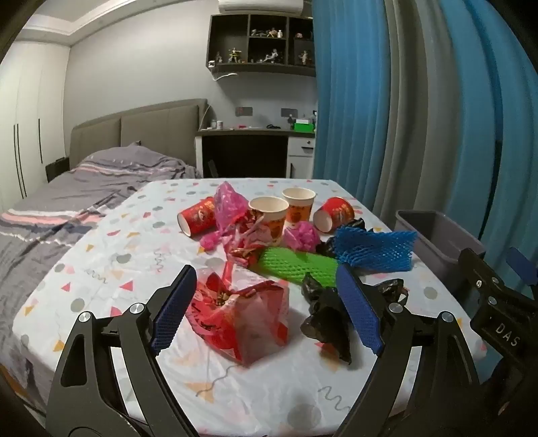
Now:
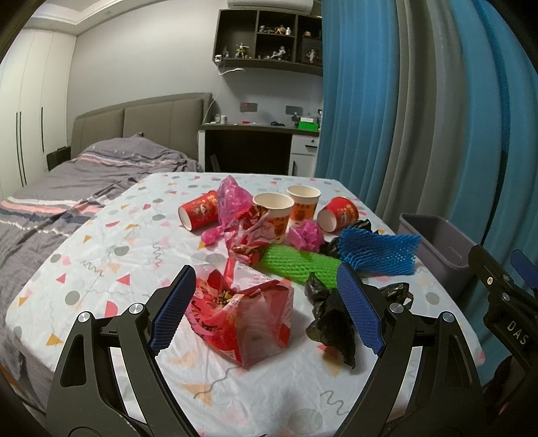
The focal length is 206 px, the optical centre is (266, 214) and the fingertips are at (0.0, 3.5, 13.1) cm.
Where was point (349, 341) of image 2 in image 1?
[345, 338]
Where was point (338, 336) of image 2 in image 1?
[336, 334]
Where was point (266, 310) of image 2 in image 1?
[263, 310]
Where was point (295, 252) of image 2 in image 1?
[291, 253]
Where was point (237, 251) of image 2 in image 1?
[235, 255]
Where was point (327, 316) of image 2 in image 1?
[321, 314]
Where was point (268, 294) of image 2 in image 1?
[264, 294]
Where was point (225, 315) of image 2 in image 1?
[223, 315]
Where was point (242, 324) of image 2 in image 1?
[241, 323]
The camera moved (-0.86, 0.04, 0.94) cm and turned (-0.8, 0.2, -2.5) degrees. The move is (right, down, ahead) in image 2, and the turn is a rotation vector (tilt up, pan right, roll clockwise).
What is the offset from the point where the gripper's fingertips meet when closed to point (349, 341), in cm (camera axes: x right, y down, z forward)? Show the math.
Match in image 1: (345, 338)
Lens distortion: too large to triangulate
Estimated depth ≈ 15.5 cm
Right of the camera ≈ 7.8 cm
Down from the camera ≈ 12.0 cm
Offset = (right, down, depth) − fingertips = (7.8, 12.0, 15.5) − (0.0, 3.5, 13.1) = (7.8, 8.5, 2.4) cm
Between the fingers? no
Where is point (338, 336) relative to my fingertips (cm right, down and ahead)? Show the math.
Match in image 1: (336, 334)
Lens distortion: too large to triangulate
Estimated depth ≈ 15.6 cm
Right of the camera ≈ 6.6 cm
Down from the camera ≈ 11.2 cm
Offset = (right, down, depth) − fingertips = (6.6, 11.2, 15.6) − (0.0, 3.5, 13.1) = (6.6, 7.7, 2.5) cm
Between the fingers? no
